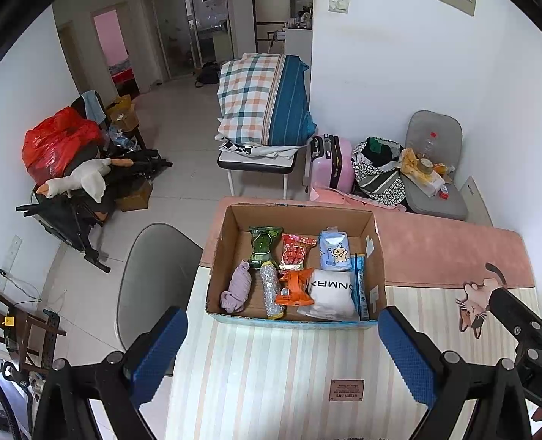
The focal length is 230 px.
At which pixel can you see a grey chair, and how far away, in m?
(154,277), 0.491 m

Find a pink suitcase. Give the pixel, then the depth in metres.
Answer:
(331, 163), 1.135 metres

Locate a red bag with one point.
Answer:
(57, 140)

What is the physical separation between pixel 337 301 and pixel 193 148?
210.0cm

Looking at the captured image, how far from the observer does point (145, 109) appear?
2936 millimetres

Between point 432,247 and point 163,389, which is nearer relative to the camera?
point 432,247

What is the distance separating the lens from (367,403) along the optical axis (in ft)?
1.128

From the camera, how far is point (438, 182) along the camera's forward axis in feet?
3.286

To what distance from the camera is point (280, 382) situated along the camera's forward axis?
394mm

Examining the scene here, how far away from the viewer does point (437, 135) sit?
3.335 feet

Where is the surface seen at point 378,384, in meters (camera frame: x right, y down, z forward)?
(0.230, 0.350, 0.368)

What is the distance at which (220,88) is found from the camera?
3.936 ft

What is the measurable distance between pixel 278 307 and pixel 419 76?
1277 millimetres

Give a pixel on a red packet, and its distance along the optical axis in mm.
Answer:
(296, 251), 536 mm

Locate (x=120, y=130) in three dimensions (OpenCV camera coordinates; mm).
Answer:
(-1343, -824, 1648)

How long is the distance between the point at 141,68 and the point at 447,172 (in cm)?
484.4

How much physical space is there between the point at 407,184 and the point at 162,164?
191.2 centimetres

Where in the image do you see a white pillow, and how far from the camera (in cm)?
[332,290], 44.6 cm

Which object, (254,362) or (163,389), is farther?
(163,389)

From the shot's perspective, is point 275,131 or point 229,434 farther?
point 275,131

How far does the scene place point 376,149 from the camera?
121.4 centimetres

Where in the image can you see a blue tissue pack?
[334,247]

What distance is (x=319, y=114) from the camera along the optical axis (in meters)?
1.222
